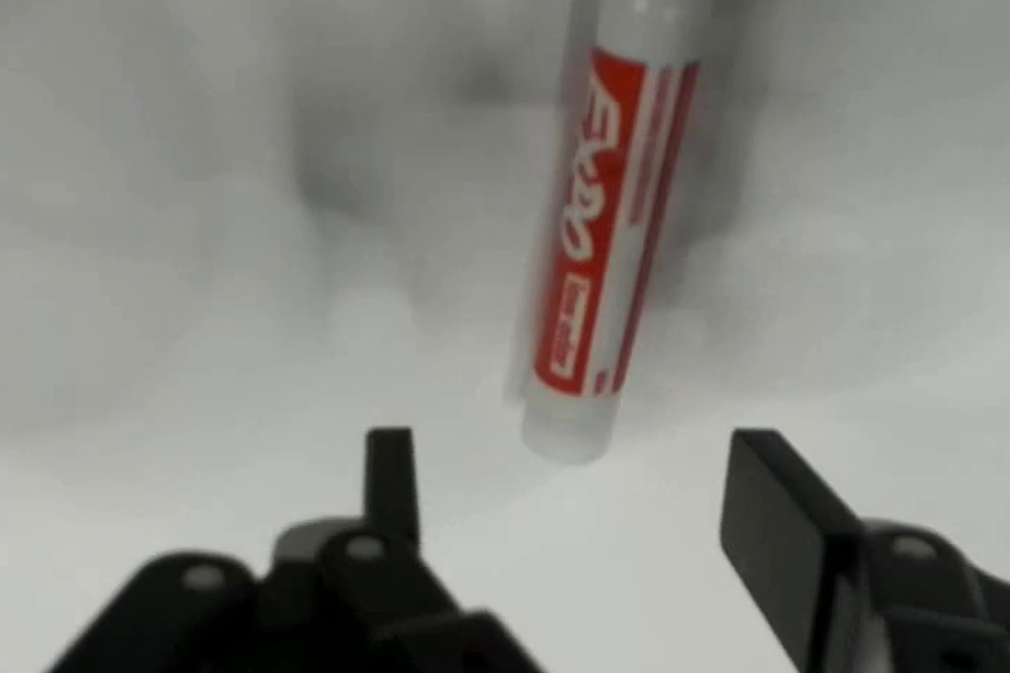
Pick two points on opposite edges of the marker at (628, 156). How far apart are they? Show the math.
True span ≈ 1.7 cm
Endpoints: (571, 143), (673, 167)
Apparent span = √((673 - 571)² + (167 - 143)²) = 105 px
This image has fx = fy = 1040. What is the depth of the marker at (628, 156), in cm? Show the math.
Depth = focal length · true span / apparent span = 1040 · 1.7 / 105 = 16.8 cm
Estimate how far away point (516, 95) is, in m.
0.179
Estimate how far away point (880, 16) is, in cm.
16.5
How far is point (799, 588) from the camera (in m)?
0.136
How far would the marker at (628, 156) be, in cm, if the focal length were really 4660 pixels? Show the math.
Depth = focal length · true span / apparent span = 4660 · 1.7 / 105 = 75.4 cm
